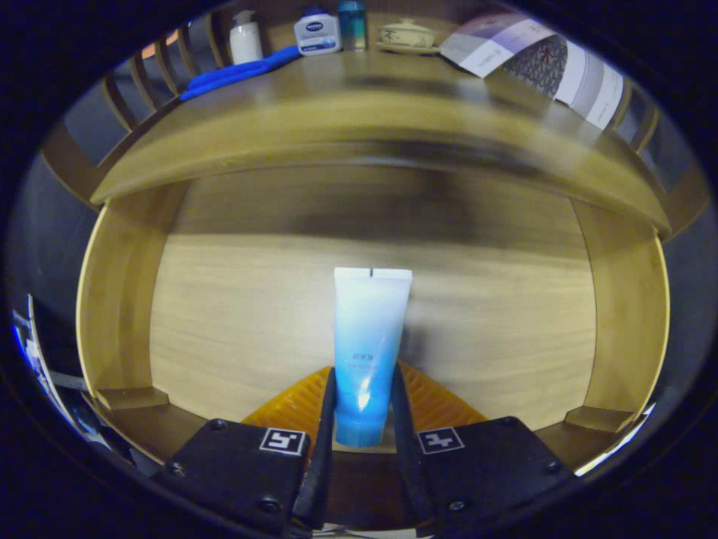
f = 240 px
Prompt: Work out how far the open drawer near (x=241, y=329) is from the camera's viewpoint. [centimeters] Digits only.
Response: 18.4

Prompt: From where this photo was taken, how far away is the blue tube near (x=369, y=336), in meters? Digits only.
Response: 0.113

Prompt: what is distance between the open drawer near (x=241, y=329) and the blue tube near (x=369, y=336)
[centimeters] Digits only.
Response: 12.9

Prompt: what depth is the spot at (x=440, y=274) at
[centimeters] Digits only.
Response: 19.3

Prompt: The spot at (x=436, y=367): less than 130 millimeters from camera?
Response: No

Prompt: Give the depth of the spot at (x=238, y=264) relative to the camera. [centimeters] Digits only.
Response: 20.5

